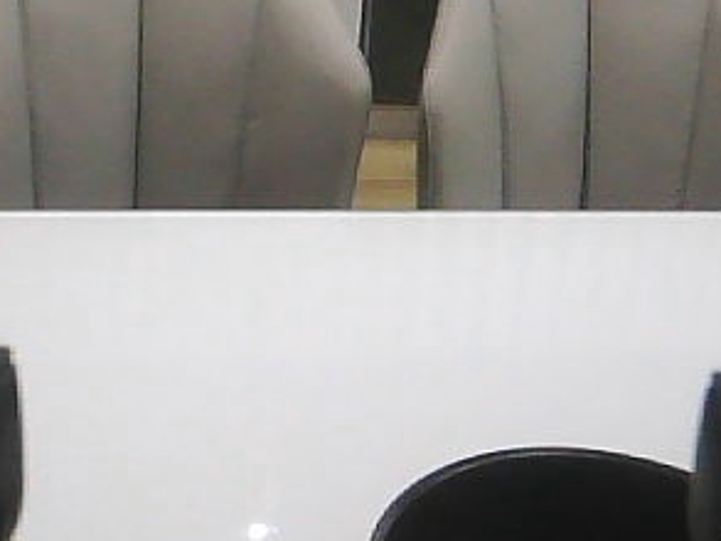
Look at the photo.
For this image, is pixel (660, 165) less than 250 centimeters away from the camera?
yes
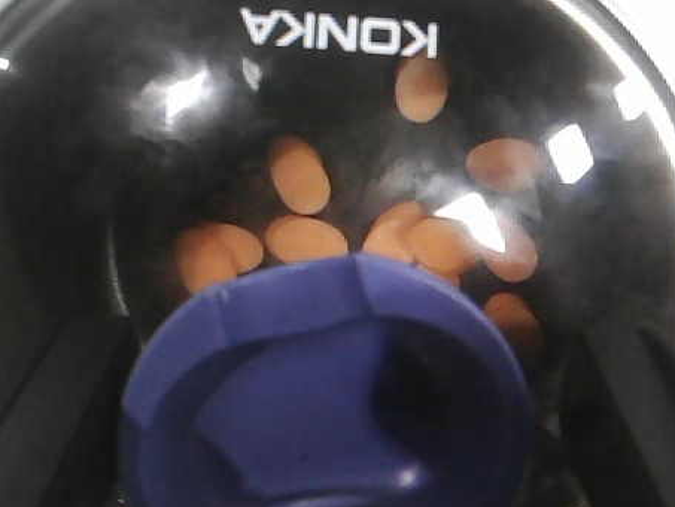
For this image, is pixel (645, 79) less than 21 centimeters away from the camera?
yes
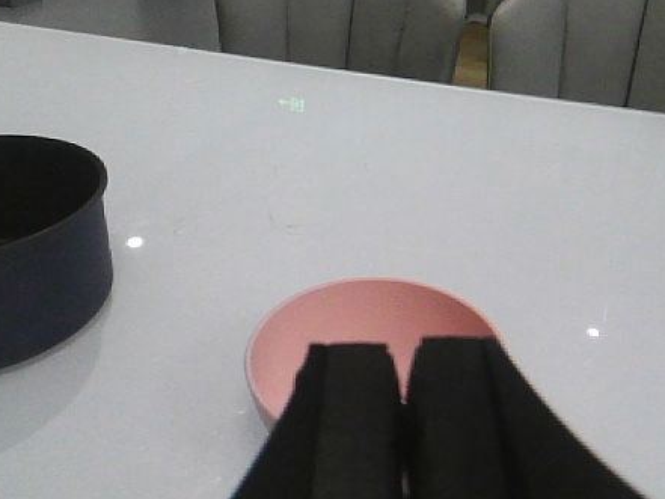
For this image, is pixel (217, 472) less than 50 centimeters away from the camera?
yes
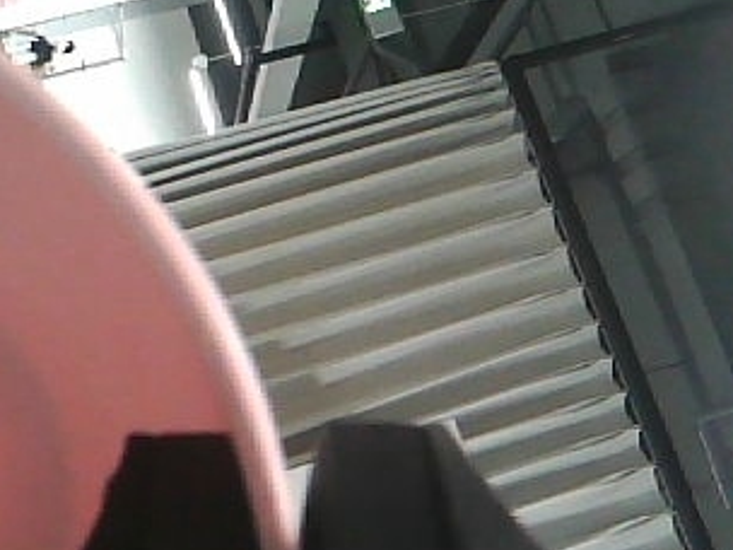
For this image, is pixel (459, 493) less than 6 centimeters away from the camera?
no
